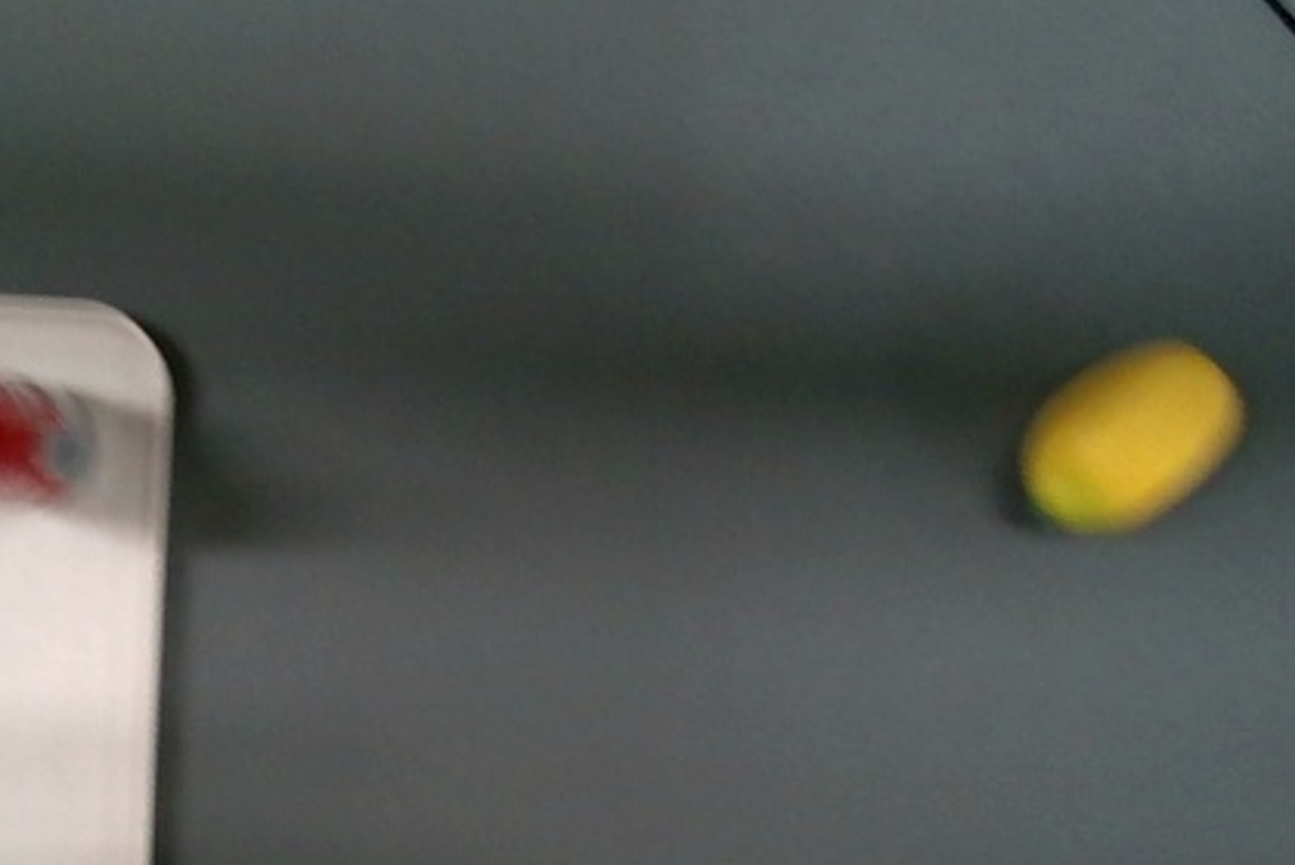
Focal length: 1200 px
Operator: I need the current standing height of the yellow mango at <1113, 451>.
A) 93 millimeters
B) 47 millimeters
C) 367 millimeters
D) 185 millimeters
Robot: B) 47 millimeters
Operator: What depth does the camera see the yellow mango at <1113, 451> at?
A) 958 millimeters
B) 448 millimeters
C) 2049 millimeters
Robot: B) 448 millimeters
